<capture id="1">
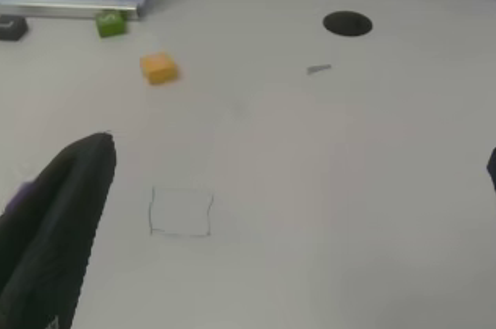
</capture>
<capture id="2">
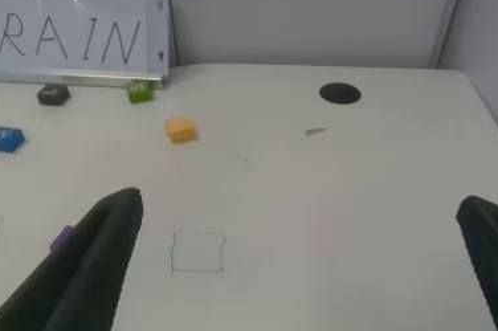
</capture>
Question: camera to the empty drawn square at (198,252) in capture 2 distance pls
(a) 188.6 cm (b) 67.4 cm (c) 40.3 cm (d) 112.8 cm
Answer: (c)

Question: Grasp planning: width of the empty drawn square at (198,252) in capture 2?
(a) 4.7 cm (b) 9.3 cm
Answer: (a)

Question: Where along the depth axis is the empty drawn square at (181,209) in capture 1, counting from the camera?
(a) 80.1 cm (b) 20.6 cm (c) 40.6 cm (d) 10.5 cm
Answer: (c)

